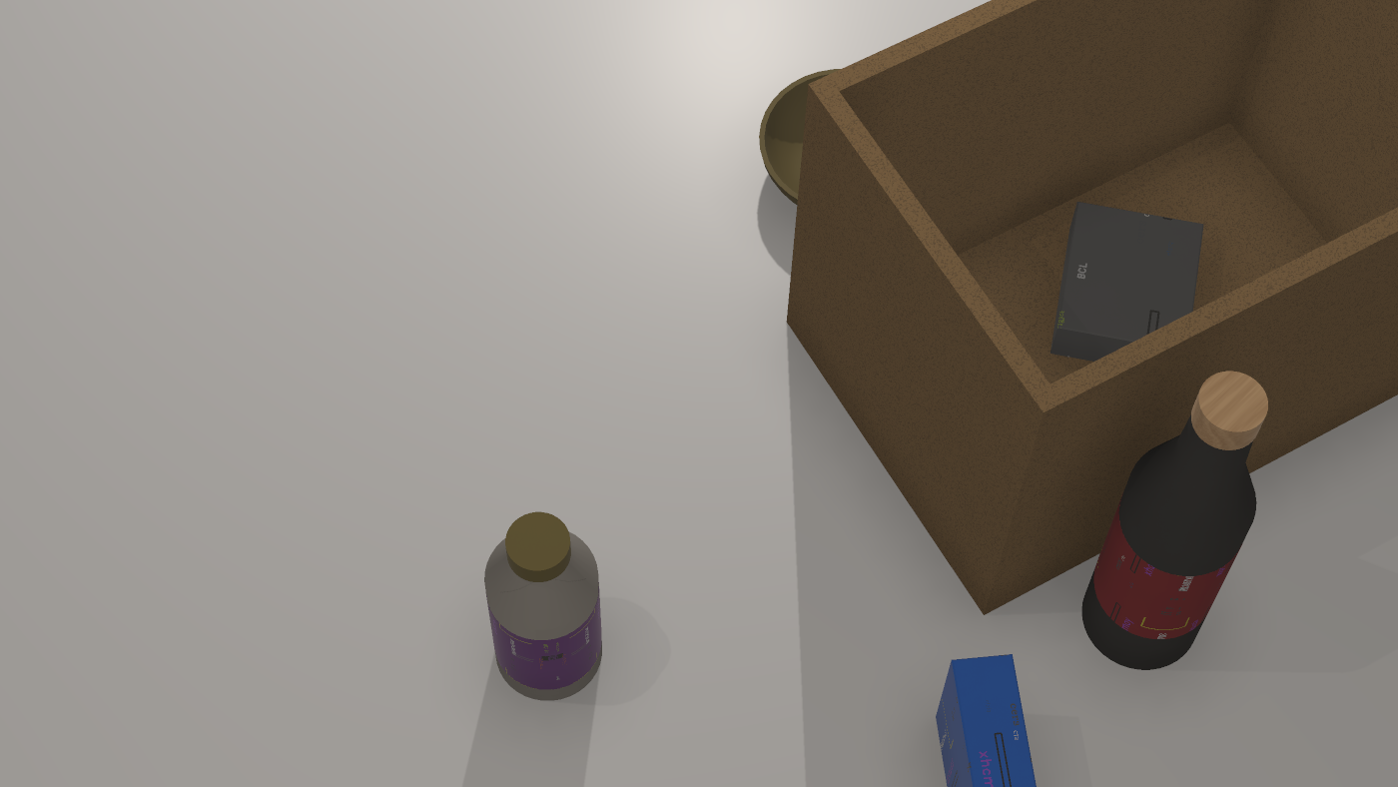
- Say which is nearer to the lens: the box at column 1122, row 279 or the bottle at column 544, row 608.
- The bottle.
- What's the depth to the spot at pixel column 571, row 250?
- 4.4 feet.
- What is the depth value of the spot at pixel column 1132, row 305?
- 4.3 feet.
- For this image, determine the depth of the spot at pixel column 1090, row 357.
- 4.3 feet.
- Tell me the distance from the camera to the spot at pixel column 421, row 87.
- 4.6 feet.
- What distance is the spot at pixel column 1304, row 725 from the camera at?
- 4.0 feet.
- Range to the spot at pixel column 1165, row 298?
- 4.3 feet.
